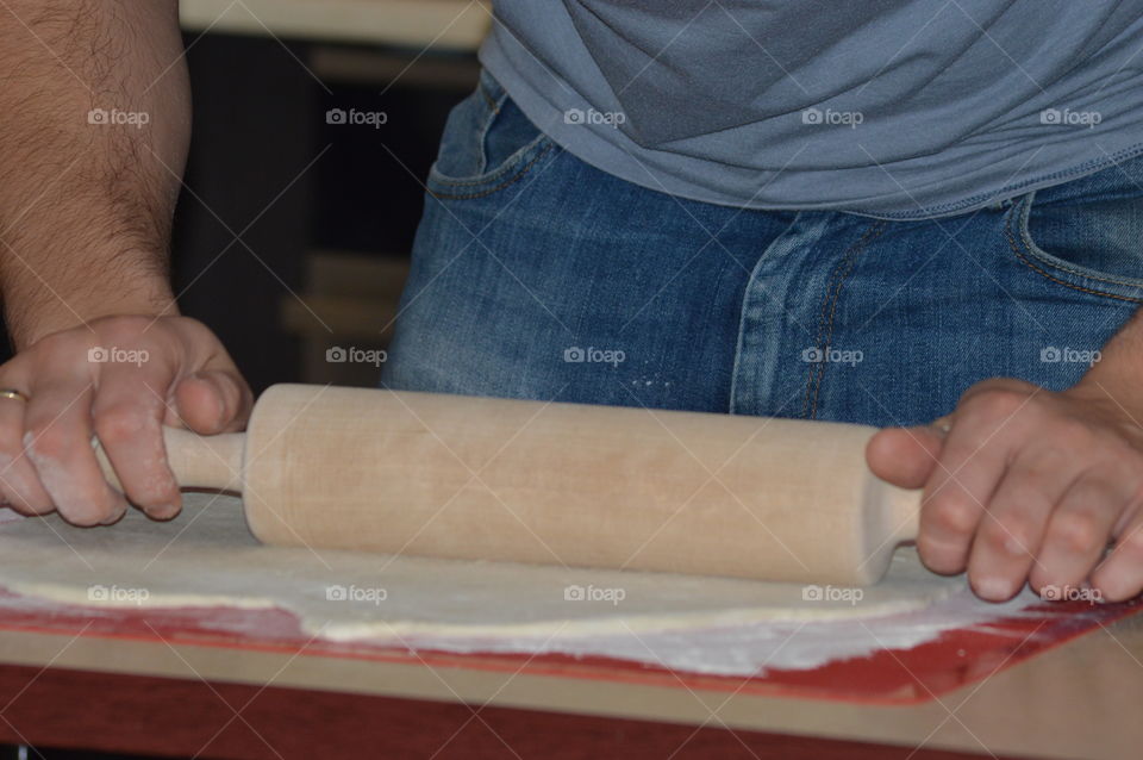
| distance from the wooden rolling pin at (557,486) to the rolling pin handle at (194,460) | 18.0 cm |
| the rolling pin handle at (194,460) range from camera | 94.7 cm |
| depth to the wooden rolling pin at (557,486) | 90.4 cm |
